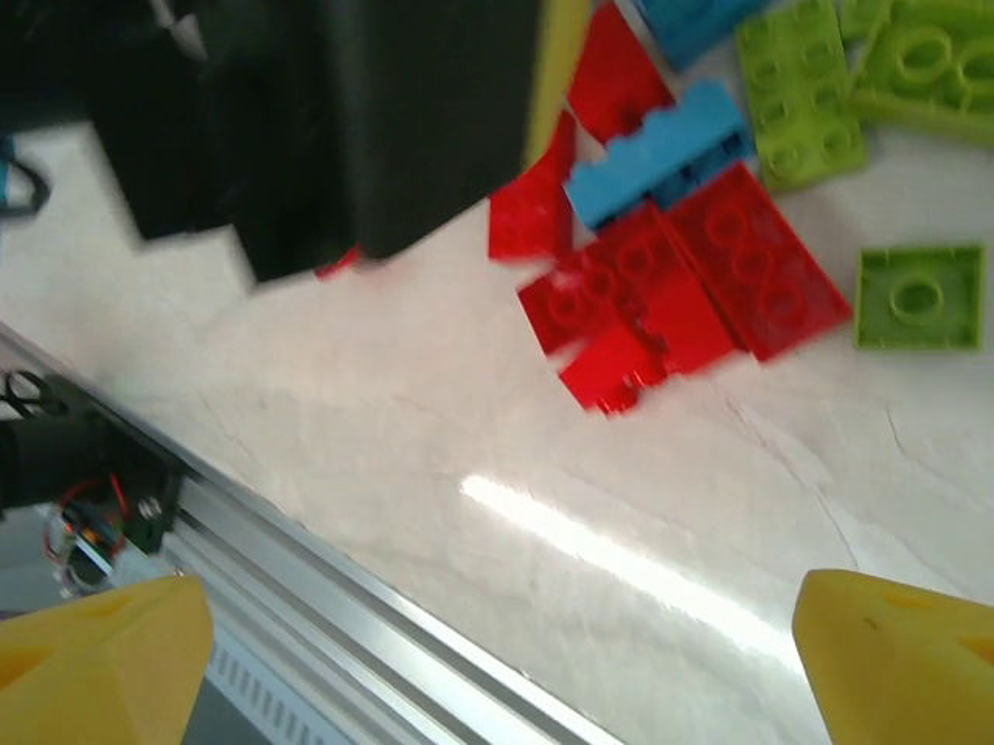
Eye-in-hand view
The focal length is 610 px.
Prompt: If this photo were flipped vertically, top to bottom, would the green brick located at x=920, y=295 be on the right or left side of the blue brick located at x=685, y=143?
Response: right

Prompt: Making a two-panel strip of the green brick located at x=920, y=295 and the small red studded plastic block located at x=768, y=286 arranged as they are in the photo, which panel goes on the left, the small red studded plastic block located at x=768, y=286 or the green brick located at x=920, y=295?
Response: the small red studded plastic block

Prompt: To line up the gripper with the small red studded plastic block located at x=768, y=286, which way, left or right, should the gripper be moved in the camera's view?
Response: right

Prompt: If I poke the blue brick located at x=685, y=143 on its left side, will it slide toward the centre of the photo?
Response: no

